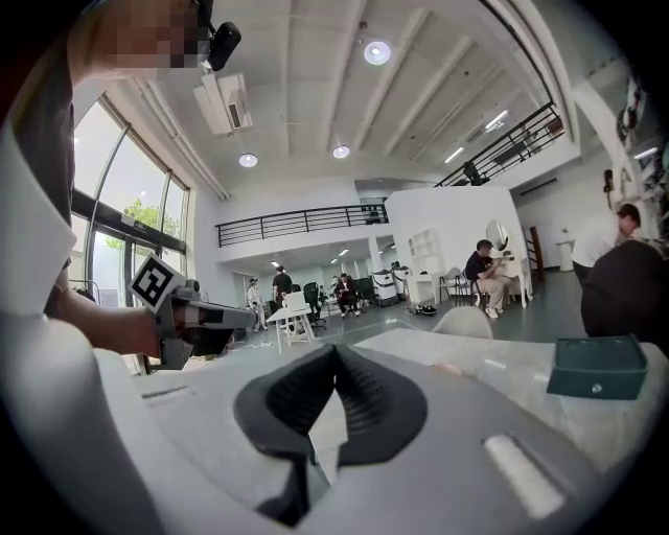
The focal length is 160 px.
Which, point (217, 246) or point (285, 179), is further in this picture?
point (285, 179)

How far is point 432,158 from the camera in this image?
618.6cm

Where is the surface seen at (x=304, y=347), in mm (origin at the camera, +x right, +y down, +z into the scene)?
(-521, 1427, 2538)

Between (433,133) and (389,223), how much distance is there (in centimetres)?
440.9

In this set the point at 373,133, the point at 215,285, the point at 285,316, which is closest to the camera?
the point at 285,316

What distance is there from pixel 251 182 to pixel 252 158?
1411 mm

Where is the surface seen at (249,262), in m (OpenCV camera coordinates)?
(-3.488, -0.119, 5.973)

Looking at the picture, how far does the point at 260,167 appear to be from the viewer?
5177mm

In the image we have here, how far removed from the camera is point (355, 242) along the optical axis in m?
5.807

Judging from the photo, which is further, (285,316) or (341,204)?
(341,204)

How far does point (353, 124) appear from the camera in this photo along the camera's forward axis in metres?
4.510

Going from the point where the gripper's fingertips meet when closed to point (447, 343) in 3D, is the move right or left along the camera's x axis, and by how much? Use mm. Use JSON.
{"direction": "right", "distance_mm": 490}

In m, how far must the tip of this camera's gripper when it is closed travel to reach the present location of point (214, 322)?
0.181

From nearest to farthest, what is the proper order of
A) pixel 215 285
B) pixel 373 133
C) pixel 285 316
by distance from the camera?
pixel 285 316 → pixel 215 285 → pixel 373 133

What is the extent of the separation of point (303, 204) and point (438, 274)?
479.2cm

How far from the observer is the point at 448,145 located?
5.231 metres

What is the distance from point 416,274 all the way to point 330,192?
164.37 inches

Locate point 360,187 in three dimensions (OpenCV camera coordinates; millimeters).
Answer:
(1177, -3615, 6777)

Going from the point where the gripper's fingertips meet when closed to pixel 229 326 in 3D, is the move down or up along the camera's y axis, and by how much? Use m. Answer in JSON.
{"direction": "down", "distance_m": 0.036}

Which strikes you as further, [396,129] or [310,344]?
[396,129]

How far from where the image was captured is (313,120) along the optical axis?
4.050 m

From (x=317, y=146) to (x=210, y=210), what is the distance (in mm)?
4524

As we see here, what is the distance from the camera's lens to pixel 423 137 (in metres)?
4.967

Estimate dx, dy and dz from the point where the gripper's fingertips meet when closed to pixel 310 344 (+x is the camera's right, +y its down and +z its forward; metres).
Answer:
(-0.327, 1.059, 1.967)

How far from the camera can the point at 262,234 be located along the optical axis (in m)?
4.872

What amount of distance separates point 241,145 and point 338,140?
11.099 feet

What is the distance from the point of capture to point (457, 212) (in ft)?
9.891
